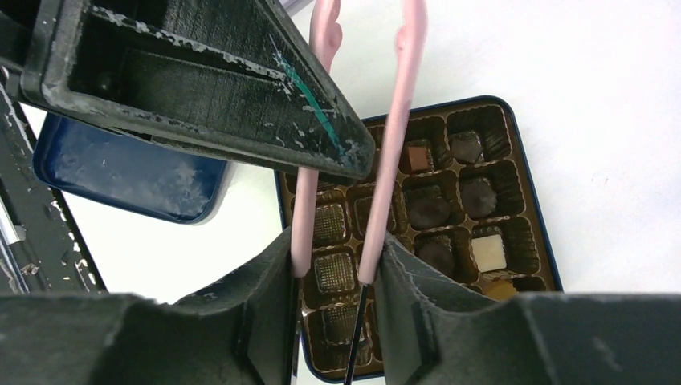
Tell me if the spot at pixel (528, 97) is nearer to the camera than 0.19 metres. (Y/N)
N
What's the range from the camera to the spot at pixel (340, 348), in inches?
9.9
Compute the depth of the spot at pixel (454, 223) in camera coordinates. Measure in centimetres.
27.3
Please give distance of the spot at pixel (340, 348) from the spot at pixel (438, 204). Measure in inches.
5.3
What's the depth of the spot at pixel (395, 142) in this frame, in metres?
0.106
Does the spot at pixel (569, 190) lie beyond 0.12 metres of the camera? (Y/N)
Y
